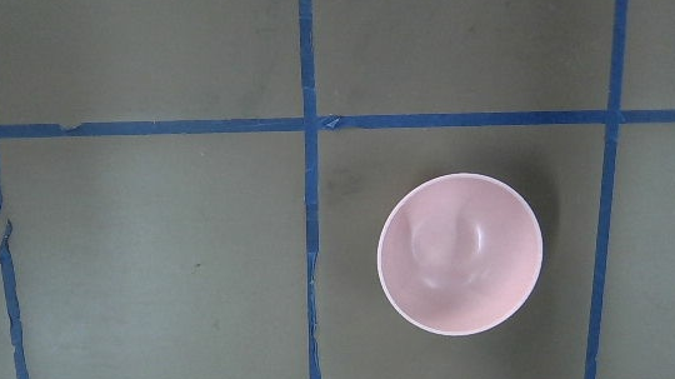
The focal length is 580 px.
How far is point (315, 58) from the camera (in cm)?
43.0
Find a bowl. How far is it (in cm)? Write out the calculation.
Location: (460, 244)
Edges: (460, 174), (460, 334)
Apparent span = 334 - 174 = 160 px
Real span ≈ 11.8 cm
Distance = focal length · real span / apparent span = 580 · 11.8 / 160 = 42.8 cm
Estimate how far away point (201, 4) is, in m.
0.418
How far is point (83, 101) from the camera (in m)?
0.431
